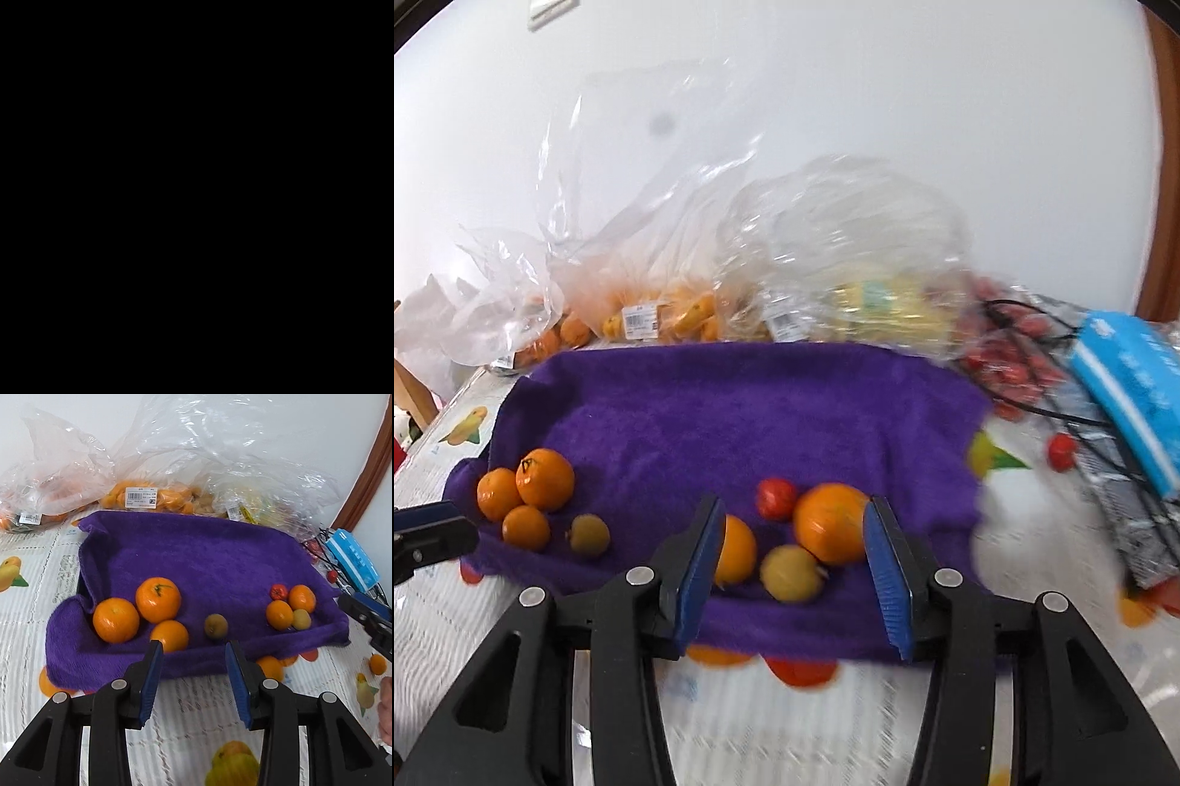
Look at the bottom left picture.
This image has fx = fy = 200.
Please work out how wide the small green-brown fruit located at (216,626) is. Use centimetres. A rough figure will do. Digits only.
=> 2
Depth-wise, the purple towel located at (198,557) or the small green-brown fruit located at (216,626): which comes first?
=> small green-brown fruit
